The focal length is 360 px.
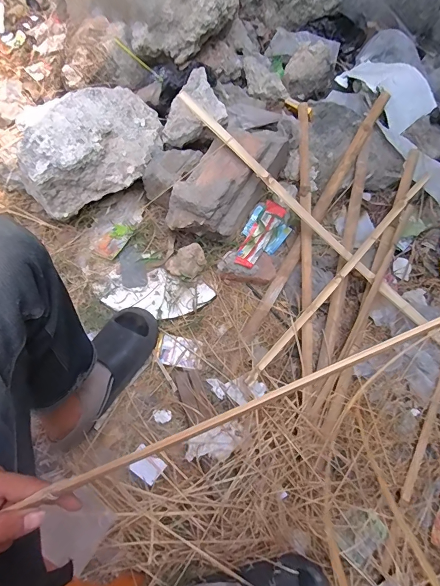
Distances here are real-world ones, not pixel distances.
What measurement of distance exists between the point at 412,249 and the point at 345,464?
584 millimetres

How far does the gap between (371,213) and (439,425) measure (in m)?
0.533

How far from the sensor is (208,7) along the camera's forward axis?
894 millimetres

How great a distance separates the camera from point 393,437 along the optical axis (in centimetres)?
75.5

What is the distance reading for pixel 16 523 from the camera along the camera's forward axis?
29.3 centimetres

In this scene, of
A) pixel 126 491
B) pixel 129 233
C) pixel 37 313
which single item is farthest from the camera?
pixel 129 233

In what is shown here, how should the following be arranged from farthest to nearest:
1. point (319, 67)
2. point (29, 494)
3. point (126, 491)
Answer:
point (319, 67) → point (126, 491) → point (29, 494)

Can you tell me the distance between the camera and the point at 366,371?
0.807m

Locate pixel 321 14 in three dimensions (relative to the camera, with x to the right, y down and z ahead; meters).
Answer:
(0.320, -0.878, 1.137)

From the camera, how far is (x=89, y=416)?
2.297ft

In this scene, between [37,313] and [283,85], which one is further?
[283,85]

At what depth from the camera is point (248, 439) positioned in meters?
0.720

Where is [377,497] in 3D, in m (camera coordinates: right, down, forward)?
(0.303, 0.394, 0.694)

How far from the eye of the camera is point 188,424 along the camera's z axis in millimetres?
760

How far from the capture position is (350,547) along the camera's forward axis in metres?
0.659

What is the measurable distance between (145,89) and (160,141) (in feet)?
0.628

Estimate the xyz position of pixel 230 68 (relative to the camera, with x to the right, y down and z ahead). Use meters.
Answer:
(0.031, -0.663, 1.065)

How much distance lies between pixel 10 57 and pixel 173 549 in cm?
138.6

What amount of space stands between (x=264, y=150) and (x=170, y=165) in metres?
0.228

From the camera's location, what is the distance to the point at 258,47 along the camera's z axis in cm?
114.4

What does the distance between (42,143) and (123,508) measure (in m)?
0.722

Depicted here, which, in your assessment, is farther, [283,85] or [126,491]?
[283,85]

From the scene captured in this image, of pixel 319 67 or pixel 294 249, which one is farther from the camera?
pixel 319 67
